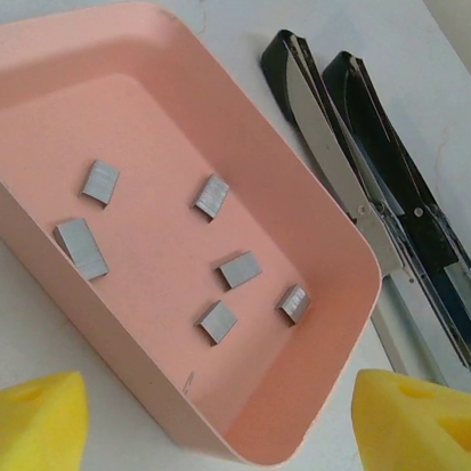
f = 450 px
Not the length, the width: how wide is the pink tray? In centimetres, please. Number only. 18.1
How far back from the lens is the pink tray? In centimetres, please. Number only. 20.5
